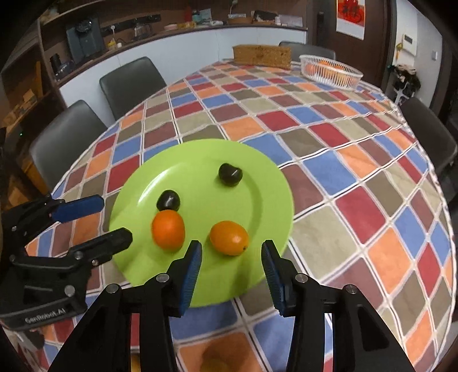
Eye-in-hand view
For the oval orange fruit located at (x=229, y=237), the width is 3.8 cm.
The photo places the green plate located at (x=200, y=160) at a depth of 24.2 cm.
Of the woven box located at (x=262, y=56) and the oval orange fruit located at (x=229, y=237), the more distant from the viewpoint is the woven box.
